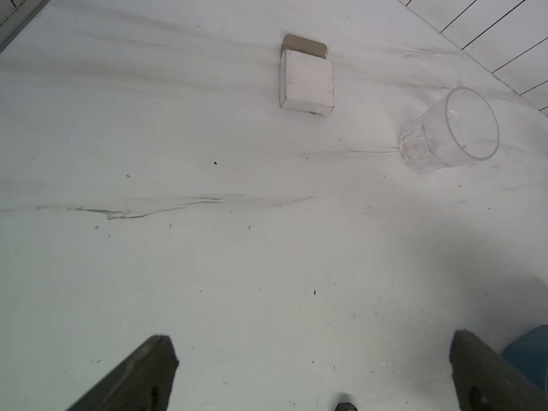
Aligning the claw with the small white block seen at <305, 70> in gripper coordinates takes 1 cm right and 4 cm up.
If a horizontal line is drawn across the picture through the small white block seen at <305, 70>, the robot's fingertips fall below it.
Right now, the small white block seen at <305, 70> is 30 cm from the gripper tips.
